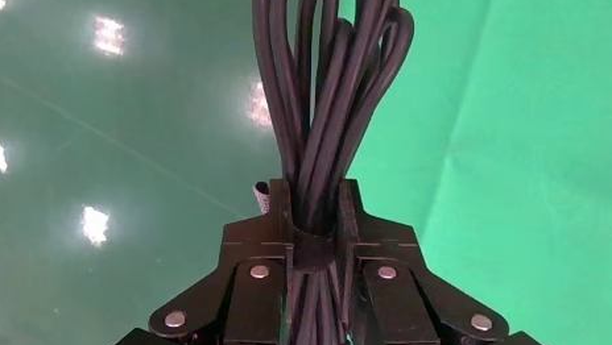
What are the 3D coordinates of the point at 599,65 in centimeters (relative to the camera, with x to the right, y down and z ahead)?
(17.6, -6.4, 35.2)

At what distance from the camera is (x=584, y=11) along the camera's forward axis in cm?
35.0

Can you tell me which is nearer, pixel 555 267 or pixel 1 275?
pixel 555 267

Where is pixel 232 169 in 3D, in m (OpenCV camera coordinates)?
(-0.070, -0.003, 0.542)

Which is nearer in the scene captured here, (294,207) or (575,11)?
(294,207)

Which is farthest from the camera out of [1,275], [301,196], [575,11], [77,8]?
[1,275]

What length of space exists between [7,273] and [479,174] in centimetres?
77.0

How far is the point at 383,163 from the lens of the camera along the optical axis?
45.0cm

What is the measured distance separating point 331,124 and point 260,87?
1.178 ft

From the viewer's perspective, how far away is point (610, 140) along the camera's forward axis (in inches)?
14.08

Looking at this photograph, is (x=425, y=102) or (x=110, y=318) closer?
(x=425, y=102)

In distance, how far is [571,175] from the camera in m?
0.375

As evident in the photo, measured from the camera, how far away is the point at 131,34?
57.9 cm

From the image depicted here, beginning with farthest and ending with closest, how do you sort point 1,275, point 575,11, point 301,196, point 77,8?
point 1,275 → point 77,8 → point 575,11 → point 301,196

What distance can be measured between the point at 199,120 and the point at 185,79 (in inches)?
1.63

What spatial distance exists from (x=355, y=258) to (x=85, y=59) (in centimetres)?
58.0

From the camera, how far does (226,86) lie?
0.523 metres

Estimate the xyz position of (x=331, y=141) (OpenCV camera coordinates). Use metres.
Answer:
(0.006, -0.008, 0.150)

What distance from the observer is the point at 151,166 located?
0.610 meters

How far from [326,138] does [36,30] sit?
2.097ft

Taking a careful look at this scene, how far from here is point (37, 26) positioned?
2.201ft

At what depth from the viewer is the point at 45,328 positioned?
2.770 ft

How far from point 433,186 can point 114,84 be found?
36.8 cm
